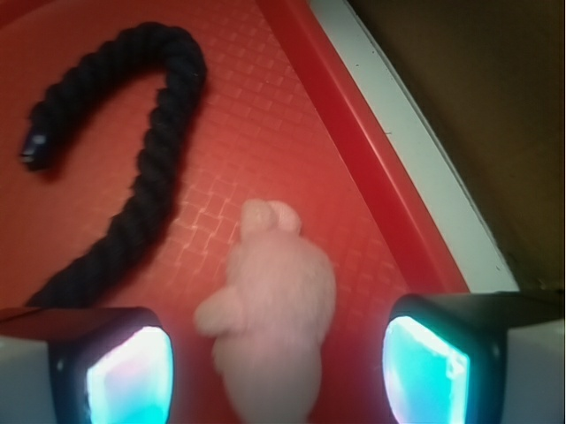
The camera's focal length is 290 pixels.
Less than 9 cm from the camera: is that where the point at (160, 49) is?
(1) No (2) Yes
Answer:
(1) No
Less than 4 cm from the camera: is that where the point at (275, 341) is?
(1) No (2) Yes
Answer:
(1) No
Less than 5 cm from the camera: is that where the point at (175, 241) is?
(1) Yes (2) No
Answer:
(2) No
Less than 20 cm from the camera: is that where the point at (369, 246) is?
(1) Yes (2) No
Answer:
(1) Yes
